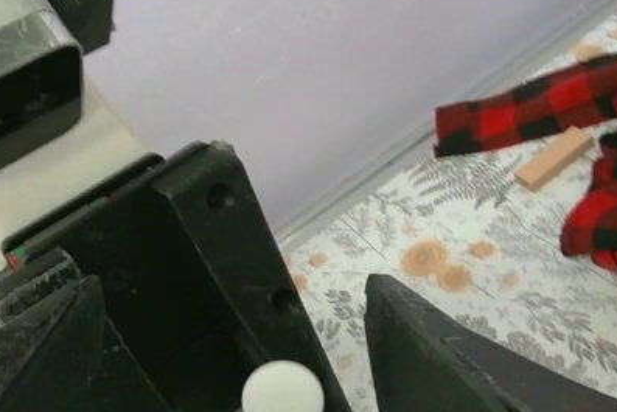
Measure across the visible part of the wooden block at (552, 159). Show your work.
Actual span ≈ 7.9 cm
Endpoints: (521, 184), (586, 133)
Span in the image = √((586 − 521)² + (184 − 133)²) = 83 px
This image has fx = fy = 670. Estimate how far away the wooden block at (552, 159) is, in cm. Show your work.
Depth = focal length × actual span / span in the image = 670 × 7.9 / 83 = 63.8 cm
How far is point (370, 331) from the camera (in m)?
0.14
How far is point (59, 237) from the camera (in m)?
0.16
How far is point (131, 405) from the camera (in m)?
0.16
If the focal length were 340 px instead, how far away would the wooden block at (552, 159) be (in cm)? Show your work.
Depth = focal length × actual span / span in the image = 340 × 7.9 / 83 = 32.4 cm
